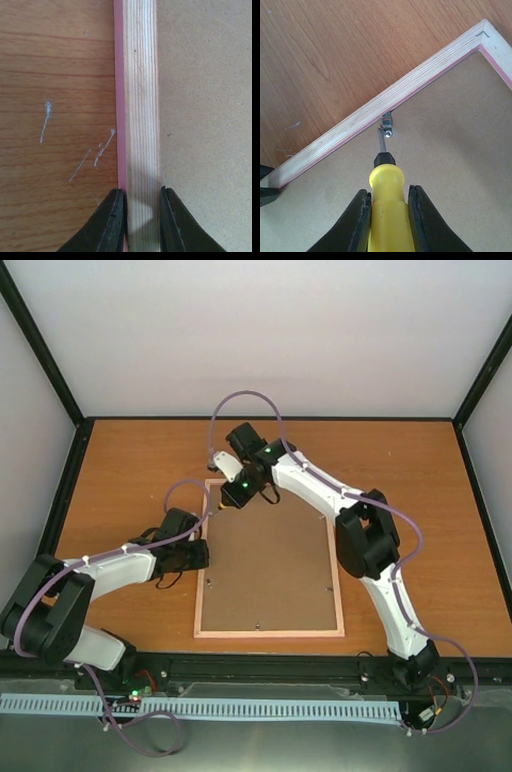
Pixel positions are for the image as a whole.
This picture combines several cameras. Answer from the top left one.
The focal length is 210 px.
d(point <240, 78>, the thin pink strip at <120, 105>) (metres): 0.08
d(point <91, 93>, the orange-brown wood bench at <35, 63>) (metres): 0.03
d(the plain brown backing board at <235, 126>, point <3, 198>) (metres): 0.13
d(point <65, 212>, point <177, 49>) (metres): 0.10
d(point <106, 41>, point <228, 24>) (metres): 0.08
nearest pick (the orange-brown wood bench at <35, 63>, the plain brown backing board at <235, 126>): orange-brown wood bench
